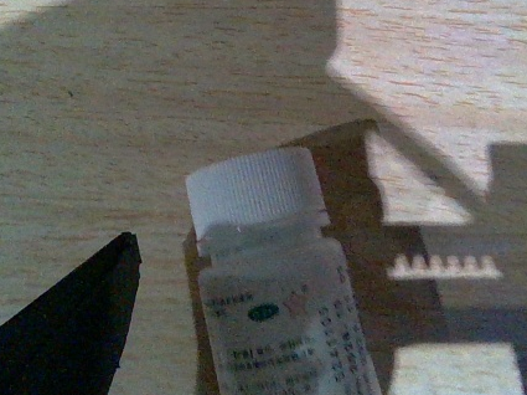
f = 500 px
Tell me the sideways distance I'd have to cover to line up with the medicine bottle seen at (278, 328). It's 1.1 cm left.
